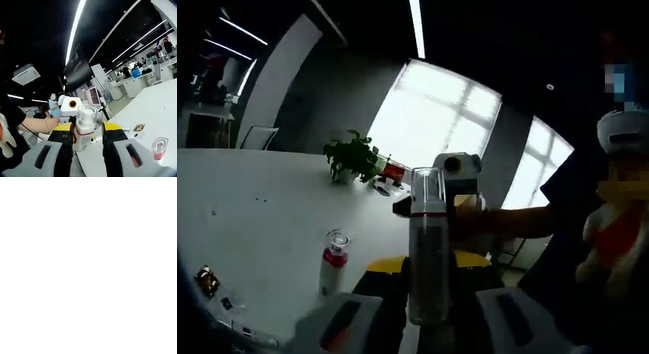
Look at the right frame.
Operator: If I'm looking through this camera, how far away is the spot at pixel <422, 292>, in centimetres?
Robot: Maybe 8.9cm.
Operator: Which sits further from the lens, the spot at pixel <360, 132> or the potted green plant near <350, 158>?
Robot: It would be the spot at pixel <360, 132>.
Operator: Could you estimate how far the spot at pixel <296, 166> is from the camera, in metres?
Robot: Looks like 0.838m.
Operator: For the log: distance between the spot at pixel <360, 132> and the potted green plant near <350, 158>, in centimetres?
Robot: I get 175.5cm.
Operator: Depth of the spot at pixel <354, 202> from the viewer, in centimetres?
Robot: The spot at pixel <354, 202> sits about 80.3cm away.
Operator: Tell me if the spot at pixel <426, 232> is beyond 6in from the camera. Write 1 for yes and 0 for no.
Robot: 0
